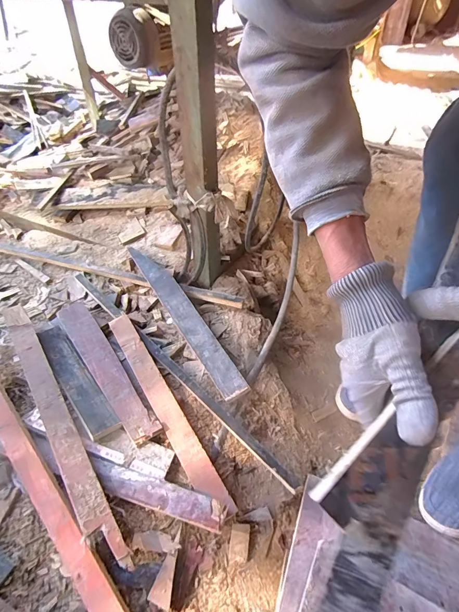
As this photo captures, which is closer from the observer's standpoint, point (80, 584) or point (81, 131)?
point (80, 584)

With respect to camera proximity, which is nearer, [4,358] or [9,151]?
[4,358]

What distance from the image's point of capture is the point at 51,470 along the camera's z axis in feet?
1.55

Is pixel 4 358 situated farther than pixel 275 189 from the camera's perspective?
No

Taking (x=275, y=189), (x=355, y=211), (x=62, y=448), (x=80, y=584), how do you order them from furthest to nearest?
(x=275, y=189) → (x=62, y=448) → (x=80, y=584) → (x=355, y=211)

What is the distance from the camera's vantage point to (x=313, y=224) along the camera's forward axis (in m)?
0.30

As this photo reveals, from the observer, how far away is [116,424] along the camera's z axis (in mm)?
513

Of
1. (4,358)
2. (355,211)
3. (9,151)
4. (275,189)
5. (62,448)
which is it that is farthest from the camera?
(9,151)

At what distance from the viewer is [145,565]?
0.42 meters

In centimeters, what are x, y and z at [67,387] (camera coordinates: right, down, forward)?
(-26.0, 13.1, 54.6)

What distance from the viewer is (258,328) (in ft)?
2.19

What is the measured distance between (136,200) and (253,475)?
2.271 ft

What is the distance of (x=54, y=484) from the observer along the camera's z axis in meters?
0.45

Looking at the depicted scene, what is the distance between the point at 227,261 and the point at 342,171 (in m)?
0.49

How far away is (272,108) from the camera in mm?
300

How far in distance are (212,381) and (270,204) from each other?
539mm

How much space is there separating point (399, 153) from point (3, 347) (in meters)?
1.71

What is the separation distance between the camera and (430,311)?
0.28 metres

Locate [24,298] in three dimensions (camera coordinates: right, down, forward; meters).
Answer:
(-0.460, -0.017, 0.761)

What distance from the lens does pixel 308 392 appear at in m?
0.65

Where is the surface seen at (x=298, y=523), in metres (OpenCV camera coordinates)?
(0.098, 0.307, 0.480)

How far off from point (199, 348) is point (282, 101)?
0.42 m

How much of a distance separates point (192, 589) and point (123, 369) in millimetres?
322
